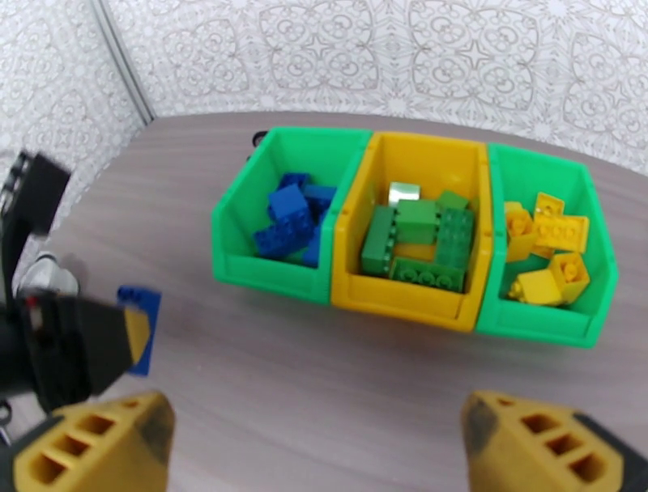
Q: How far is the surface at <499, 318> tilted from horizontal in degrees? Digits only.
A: 46
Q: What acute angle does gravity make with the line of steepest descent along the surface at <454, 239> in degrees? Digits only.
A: 77
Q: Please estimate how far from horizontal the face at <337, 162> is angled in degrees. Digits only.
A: 85
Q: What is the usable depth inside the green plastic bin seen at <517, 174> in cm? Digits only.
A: 8
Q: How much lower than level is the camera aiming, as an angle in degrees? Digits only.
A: 51
